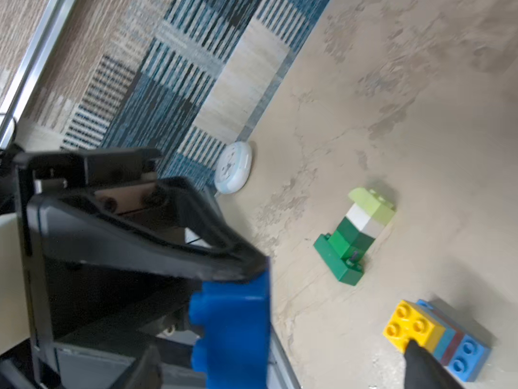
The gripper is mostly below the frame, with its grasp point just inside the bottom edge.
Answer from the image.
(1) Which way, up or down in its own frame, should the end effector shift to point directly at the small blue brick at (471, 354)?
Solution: Down
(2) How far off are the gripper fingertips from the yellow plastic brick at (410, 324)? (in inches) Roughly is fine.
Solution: Approx. 7 inches
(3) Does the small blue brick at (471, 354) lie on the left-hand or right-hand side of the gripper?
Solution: Right
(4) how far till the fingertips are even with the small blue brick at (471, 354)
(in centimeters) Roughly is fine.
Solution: Approx. 12 centimeters
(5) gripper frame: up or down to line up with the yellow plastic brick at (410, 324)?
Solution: Down
